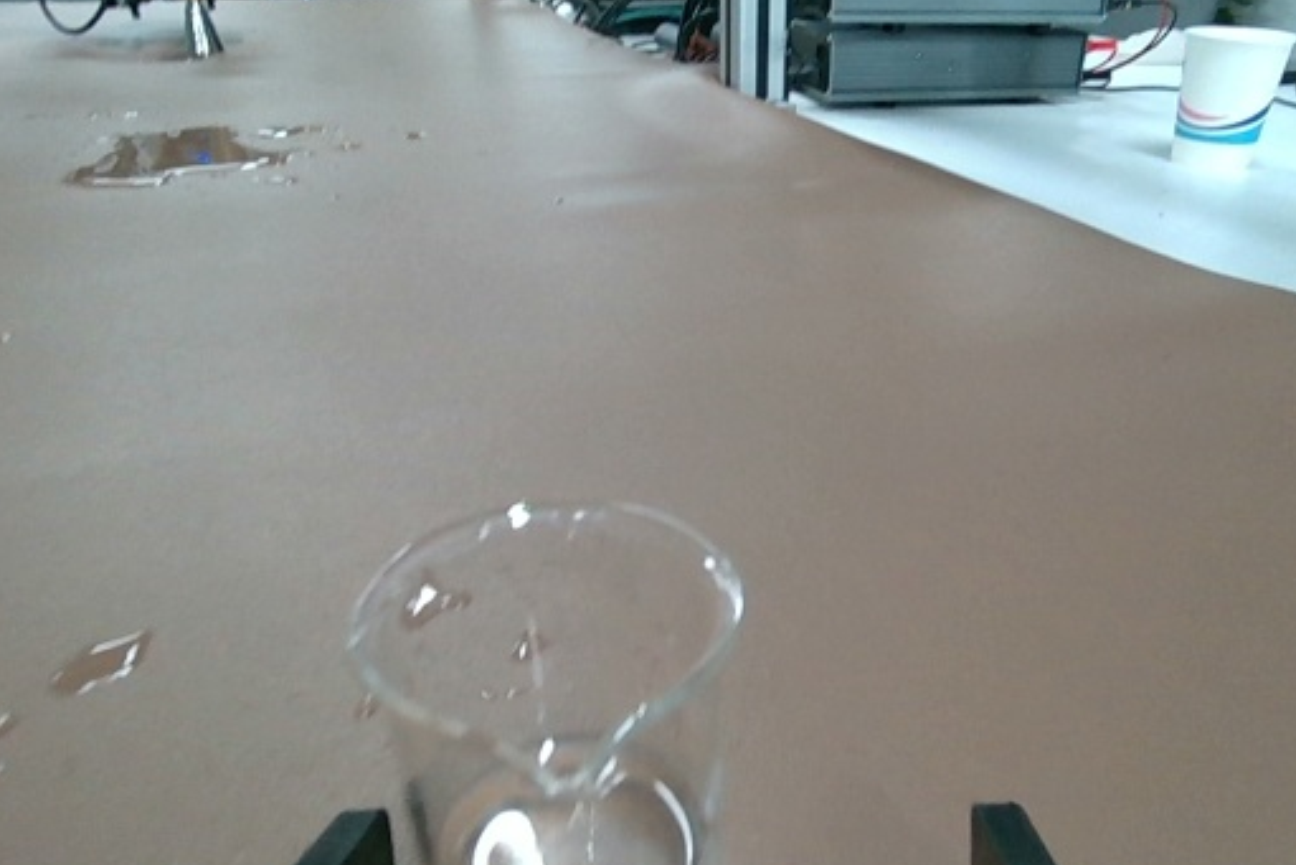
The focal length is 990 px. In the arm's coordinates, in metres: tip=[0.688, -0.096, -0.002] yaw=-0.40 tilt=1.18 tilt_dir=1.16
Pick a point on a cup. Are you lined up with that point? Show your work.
Cup: pixel (538, 648)
Going straight down, the gripper lands at: (687, 843)
Gap right in the picture: about -0.035 m
Gap up in the picture: about 0.052 m
Picture right, in the arm's axes = (cos(yaw), sin(yaw)) = (cos(-0.40), sin(-0.40)) = (0.921, -0.389)
Picture up, in the arm's axes = (-sin(yaw), cos(yaw)) = (0.389, 0.921)
Move = gap right * picture right + gap up * picture up = -0.035 * (0.921, -0.389) + 0.052 * (0.389, 0.921) = (-0.012, 0.062) m
Target = tip + move = (0.688, -0.096) + (-0.012, 0.062) = (0.676, -0.034) m
Length of the move = sqrt((-0.012)^2 + 0.062^2) = 0.063 m
Lined up (within 0.02 m)? 0.063 >= 0.02, so no
